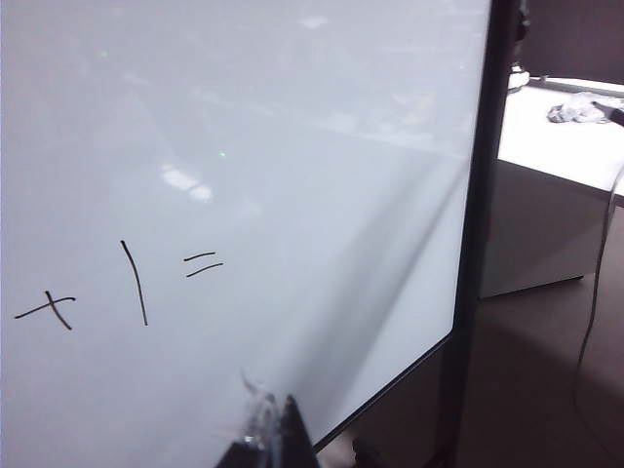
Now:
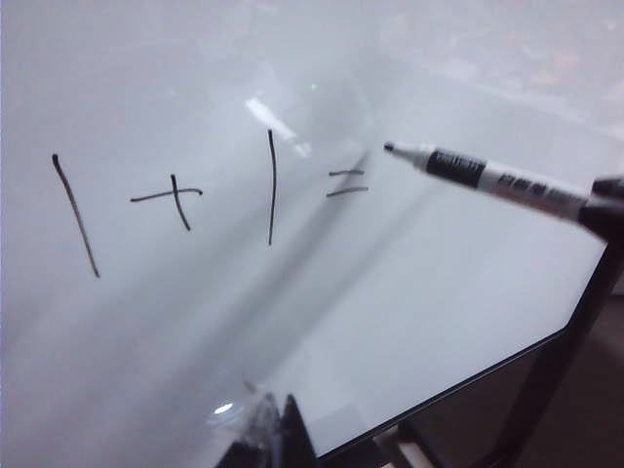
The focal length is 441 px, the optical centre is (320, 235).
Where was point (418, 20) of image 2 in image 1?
[224, 140]
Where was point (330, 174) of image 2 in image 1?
[184, 260]
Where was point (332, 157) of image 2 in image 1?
[183, 247]
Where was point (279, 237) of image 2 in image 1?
[153, 317]
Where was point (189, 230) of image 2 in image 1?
[70, 329]
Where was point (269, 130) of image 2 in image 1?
[121, 240]
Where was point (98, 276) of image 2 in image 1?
[0, 381]
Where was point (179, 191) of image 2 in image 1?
[55, 302]
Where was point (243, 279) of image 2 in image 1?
[129, 357]
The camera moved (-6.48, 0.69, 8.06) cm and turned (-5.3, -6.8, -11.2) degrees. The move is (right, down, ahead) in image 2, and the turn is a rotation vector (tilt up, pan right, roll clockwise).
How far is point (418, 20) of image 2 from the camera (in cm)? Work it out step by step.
Match in image 1: (224, 140)
Lens distortion: small
Corrected for the turn = (224, 140) rotated by (5.3, 6.8, 11.2) degrees = (300, 86)
Shift in x = 300 − 418 = -118 px
Pixels from centre = 300 − 320 = -20 px
Depth = (focal length × move right − pixels from centre × move ahead) / shift = (441 × (-6.48) − (-20) × 8.06) / (-118) = (-2857.68 − (-161.2)) / (-118) = -2696.48 / (-118) = 22.9 cm
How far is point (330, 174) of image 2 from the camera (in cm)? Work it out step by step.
Match in image 1: (184, 260)
Lens distortion: small
Corrected for the turn = (184, 260) rotated by (5.3, 6.8, 11.2) degrees = (241, 198)
Shift in x = 241 − 330 = -89 px
Pixels from centre = 241 − 320 = -79 px
Depth = (focal length × move right − pixels from centre × move ahead) / shift = (441 × (-6.48) − (-79) × 8.06) / (-89) = (-2857.68 − (-636.74)) / (-89) = -2220.94 / (-89) = 25.0 cm
